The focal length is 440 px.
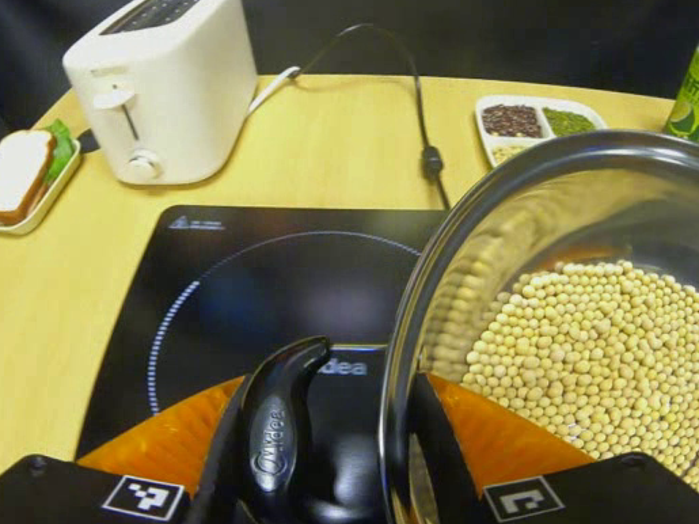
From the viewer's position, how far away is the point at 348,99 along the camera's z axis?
18.16 inches

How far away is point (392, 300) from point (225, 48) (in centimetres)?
30.5

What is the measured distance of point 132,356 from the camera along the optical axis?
0.761 feet

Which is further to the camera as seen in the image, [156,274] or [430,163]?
[430,163]

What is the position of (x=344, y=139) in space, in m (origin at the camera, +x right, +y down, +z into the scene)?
(-0.005, -0.139, 0.418)

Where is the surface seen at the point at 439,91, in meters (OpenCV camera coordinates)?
(0.107, -0.225, 0.466)

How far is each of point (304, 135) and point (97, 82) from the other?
216 mm

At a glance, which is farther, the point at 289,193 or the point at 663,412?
the point at 289,193

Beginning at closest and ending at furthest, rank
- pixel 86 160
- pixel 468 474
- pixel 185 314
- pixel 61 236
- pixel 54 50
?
1. pixel 468 474
2. pixel 185 314
3. pixel 61 236
4. pixel 86 160
5. pixel 54 50

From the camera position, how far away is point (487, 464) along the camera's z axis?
0.089 metres

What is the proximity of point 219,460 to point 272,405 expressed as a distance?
1.31 inches

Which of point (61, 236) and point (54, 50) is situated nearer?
point (61, 236)

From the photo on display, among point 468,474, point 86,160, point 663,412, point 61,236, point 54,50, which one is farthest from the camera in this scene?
point 54,50

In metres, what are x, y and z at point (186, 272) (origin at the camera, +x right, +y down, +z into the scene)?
(-0.104, 0.010, 0.266)

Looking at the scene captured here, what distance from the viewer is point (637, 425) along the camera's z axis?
160 mm

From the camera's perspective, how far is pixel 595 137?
0.165 meters

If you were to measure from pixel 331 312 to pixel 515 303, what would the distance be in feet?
0.335

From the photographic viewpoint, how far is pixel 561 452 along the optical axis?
0.090 meters

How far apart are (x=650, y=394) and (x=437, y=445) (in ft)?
0.468

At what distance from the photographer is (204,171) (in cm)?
37.0

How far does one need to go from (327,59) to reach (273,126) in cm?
18.9

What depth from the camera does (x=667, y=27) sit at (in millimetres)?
449

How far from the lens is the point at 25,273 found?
0.317m
